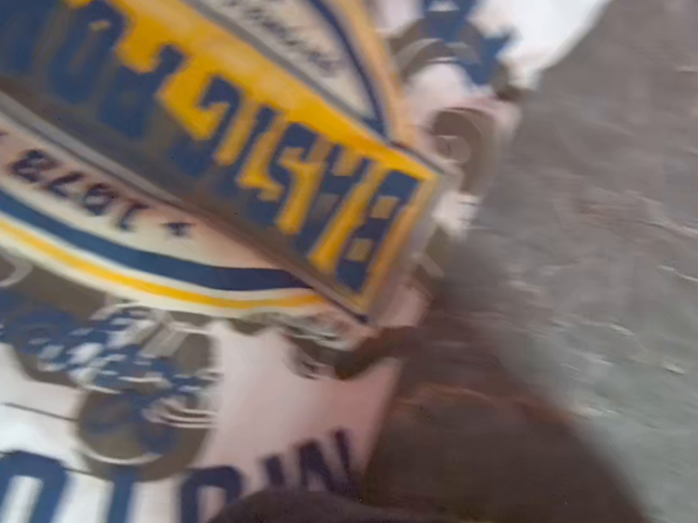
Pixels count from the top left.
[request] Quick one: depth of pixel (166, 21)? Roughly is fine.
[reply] about 20 cm
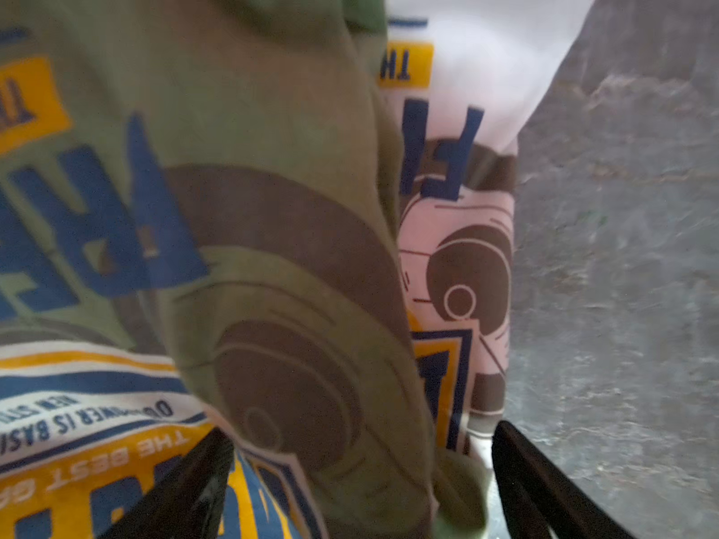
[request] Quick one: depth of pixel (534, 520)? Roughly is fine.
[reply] about 8 cm
